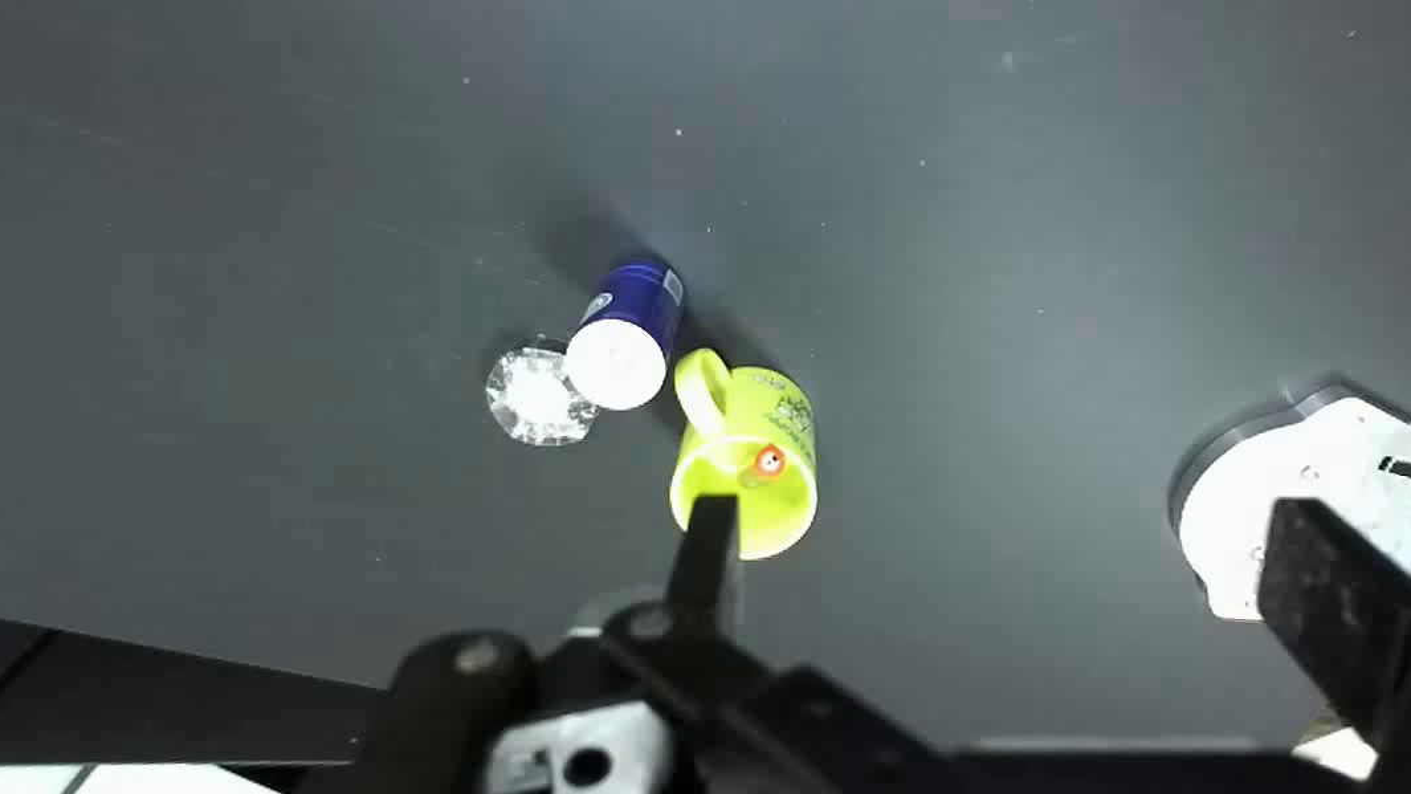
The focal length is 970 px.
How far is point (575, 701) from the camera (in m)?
0.111
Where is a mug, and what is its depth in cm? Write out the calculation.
Location: (747, 443)
Edges: (679, 452), (814, 458)
Size in pixels = sqrt((814 - 679)^2 + (458 - 452)^2) = 135 px
Actual size: about 7.9 cm
Distance from the camera = focal length * actual size / size in pixels = 970 * 7.9 / 135 = 56.8 cm
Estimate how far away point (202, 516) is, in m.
0.688
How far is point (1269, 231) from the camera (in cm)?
60.7
